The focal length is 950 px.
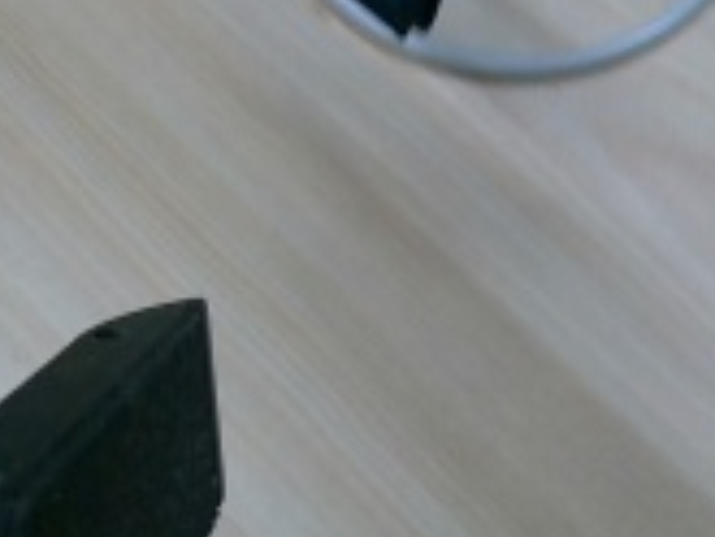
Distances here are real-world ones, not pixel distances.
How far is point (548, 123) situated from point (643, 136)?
0.083 feet

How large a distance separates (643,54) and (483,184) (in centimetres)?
5.7

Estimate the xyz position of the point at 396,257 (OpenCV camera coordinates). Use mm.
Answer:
(11, -3, 241)

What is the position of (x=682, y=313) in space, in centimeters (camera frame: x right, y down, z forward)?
(8.1, 1.1, 22.5)

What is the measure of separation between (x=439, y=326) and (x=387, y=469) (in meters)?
0.04

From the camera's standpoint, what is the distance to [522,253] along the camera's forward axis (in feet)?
0.77

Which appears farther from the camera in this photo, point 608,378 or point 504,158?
point 504,158

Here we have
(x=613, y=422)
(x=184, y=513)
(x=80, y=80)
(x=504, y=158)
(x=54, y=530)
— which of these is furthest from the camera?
(x=80, y=80)

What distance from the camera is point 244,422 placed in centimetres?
23.4

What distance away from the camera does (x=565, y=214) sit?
237 mm

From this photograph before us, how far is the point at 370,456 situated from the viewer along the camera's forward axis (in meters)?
0.23

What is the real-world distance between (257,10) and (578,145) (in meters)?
0.10

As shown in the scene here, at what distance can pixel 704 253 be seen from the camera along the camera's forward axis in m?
0.23

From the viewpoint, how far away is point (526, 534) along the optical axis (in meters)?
0.22

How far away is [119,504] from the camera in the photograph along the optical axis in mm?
78

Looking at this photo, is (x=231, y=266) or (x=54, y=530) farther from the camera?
(x=231, y=266)

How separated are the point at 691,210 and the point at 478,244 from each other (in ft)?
0.18

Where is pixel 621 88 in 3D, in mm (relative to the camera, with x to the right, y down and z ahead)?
(71, -48, 244)

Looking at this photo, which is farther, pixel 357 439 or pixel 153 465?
pixel 357 439

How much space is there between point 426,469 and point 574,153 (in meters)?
0.09

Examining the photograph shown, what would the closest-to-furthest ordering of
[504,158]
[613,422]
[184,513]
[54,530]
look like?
[54,530] → [184,513] → [613,422] → [504,158]

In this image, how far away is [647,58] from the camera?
0.25 metres

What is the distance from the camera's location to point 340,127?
253 mm
